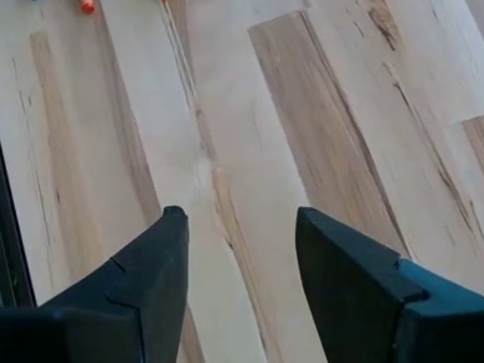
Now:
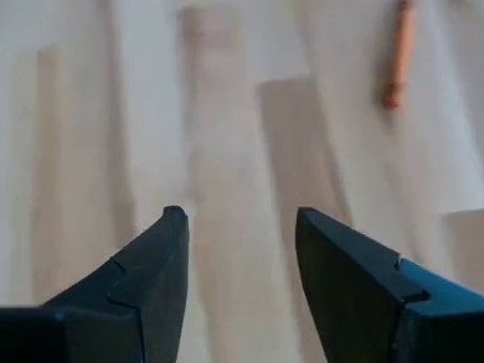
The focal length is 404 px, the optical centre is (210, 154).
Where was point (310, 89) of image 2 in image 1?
[304, 22]
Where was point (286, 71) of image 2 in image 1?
[276, 8]
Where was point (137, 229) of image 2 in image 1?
[157, 192]
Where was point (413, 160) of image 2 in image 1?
[422, 72]
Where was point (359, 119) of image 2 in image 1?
[359, 42]
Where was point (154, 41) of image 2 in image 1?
[140, 6]
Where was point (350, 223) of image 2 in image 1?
[367, 147]
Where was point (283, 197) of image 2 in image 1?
[295, 134]
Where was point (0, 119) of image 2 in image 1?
[8, 112]
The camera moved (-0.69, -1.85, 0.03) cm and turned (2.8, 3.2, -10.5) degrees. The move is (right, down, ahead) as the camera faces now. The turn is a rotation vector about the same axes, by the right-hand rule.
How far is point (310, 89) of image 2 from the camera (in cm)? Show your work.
In image 1: (304, 22)
Lens distortion: small
Without the rotation = (304, 22) rotated by (-2.8, -3.2, 10.5) degrees = (300, 62)
Shift in y = 62 - 89 = -27 px
Pixels from centre = 62 - 154 = -92 px
Depth = (focal length * move down - pixels from centre * move ahead) / shift = (404 * (-1.85) - (-92) * 0.03) / (-27) = (-747.4 - (-2.76)) / (-27) = -744.64 / (-27) = 27.6 cm
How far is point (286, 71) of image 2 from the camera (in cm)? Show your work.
In image 1: (276, 8)
Lens distortion: small
Without the rotation = (276, 8) rotated by (-2.8, -3.2, 10.5) degrees = (275, 43)
Shift in y = 43 - 71 = -28 px
Pixels from centre = 43 - 154 = -111 px
Depth = (focal length * move down - pixels from centre * move ahead) / shift = (404 * (-1.85) - (-111) * 0.03) / (-28) = (-747.4 - (-3.33)) / (-28) = -744.07 / (-28) = 26.6 cm
